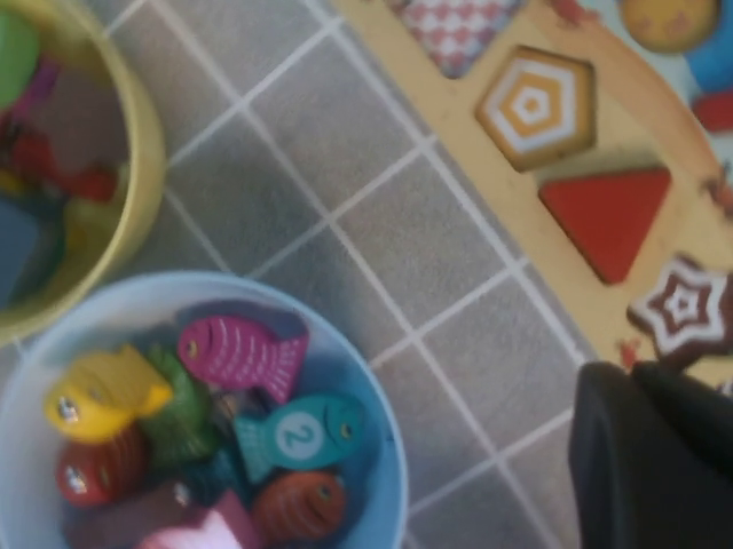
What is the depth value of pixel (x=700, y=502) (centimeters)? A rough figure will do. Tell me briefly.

Pixel (x=700, y=502) sits 7 centimeters from the camera.

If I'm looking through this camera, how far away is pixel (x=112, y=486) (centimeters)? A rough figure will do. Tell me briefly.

The distance from the camera to pixel (x=112, y=486) is 21 centimeters.

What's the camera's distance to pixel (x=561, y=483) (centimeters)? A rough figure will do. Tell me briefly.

Pixel (x=561, y=483) sits 23 centimeters from the camera.

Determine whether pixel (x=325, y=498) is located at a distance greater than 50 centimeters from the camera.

Nope.

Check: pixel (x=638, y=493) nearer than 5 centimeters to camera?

Nope.

